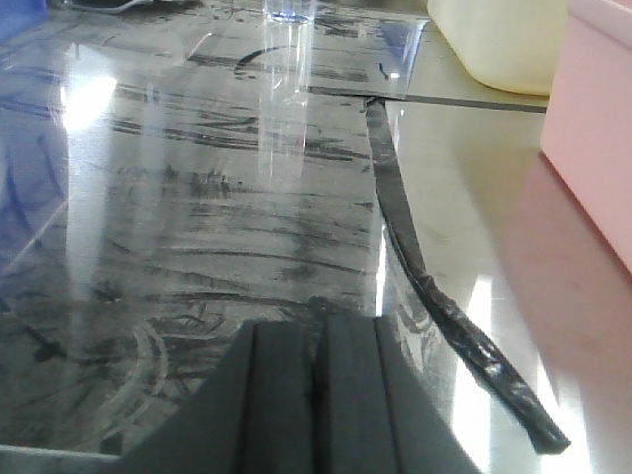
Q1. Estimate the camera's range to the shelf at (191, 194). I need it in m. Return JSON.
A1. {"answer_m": 0.287}

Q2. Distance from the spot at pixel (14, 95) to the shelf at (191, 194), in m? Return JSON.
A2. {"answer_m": 0.177}

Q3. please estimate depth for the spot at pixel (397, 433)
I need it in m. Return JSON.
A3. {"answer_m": 0.075}

